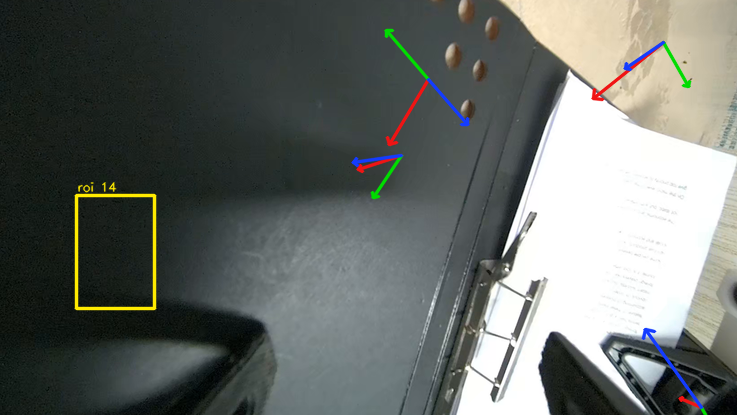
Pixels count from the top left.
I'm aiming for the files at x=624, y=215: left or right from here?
Right!
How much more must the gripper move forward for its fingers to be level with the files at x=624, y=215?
0.119 meters forward.
